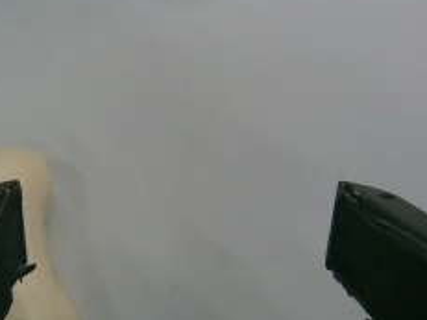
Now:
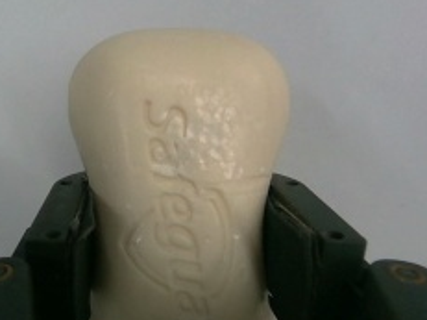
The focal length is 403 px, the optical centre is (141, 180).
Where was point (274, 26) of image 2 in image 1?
[111, 91]
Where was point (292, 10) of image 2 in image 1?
[123, 78]
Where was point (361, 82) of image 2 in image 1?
[185, 116]
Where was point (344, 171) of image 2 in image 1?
[188, 180]
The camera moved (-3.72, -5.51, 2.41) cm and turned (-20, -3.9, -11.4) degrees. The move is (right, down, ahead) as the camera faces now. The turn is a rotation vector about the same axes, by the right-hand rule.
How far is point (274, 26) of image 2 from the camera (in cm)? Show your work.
Same point in image 1: (111, 91)
Lens distortion: small
Corrected for the turn = (111, 91) rotated by (20, 3.9, 11.4) degrees = (173, -77)
Parallax in y = -77 - 26 = -103 px
Pixels from centre = -77 - 180 = -257 px
Depth = (focal length · move down - pixels from centre · move ahead) / parallax = (403 · (-5.51) - (-257) · 2.41) / (-103) = (-2220.53 - (-619.37)) / (-103) = -1601.16 / (-103) = 15.5 cm
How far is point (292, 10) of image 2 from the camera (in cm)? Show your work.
Same point in image 1: (123, 78)
Lens distortion: small
Corrected for the turn = (123, 78) rotated by (20, 3.9, 11.4) degrees = (190, -92)
Parallax in x = 190 - 292 = -102 px
Pixels from centre = 190 - 141 = 49 px
Depth = (focal length · move right - pixels from centre · move ahead) / parallax = (403 · (-3.72) - 49 · 2.41) / (-102) = (-1499.16 - 118.09) / (-102) = -1617.25 / (-102) = 15.9 cm
